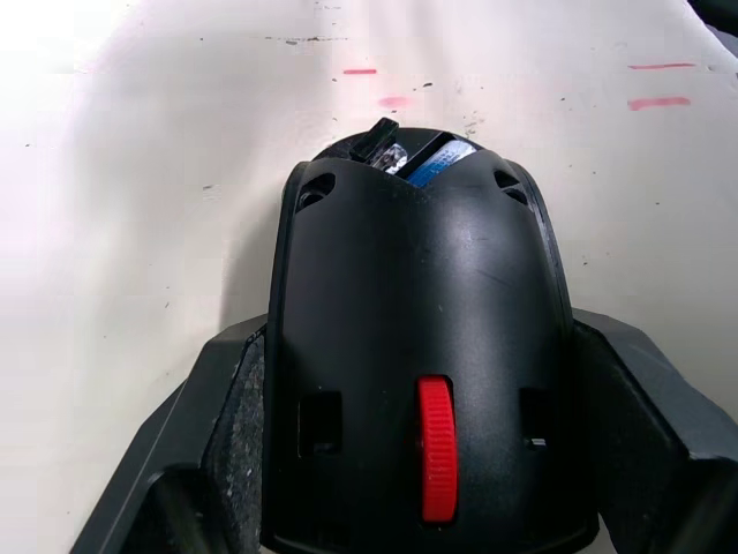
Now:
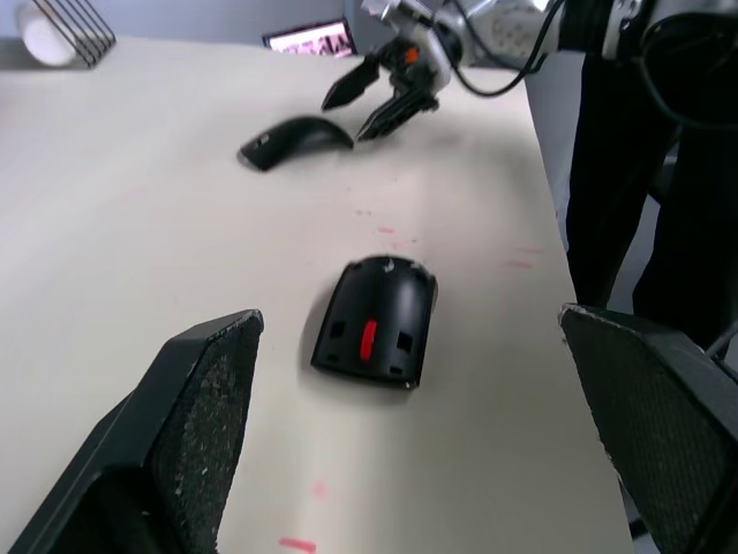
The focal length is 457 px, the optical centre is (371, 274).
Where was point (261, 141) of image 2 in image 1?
out of view
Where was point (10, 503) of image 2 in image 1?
out of view
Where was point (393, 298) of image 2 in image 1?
[458, 272]
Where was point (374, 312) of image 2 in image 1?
[418, 339]
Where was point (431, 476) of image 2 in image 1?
out of view
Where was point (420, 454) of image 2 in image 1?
out of view
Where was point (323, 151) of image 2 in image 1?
out of view
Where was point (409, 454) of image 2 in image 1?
out of view
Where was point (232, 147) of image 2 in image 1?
out of view
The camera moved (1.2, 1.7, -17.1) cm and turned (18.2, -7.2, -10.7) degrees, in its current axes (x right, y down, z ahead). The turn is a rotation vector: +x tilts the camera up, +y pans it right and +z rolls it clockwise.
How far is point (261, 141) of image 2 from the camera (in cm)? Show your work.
Same point in image 1: out of view, so can't triangulate
Depth by eye ≈ 42.9 cm
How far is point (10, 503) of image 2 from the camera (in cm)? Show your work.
Same point in image 1: out of view, so can't triangulate
Depth by eye ≈ 19.2 cm
